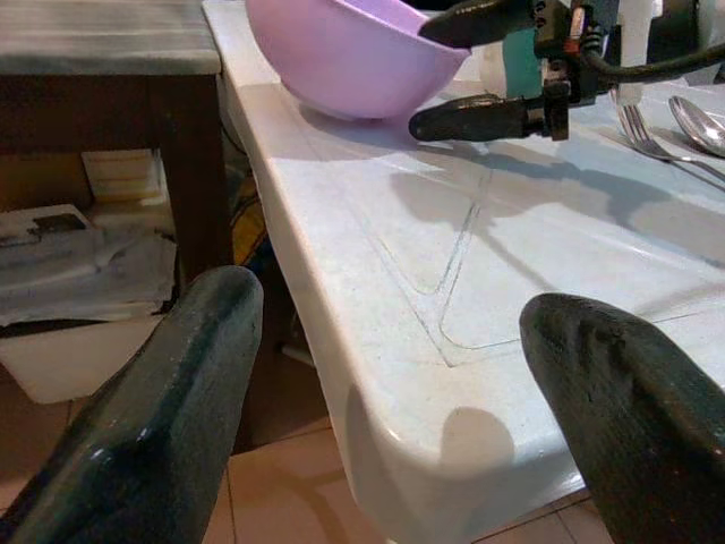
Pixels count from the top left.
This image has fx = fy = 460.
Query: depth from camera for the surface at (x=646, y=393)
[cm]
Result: 6.4 cm
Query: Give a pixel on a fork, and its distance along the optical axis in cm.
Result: (x=645, y=132), 31.3 cm
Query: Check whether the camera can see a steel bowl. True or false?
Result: false
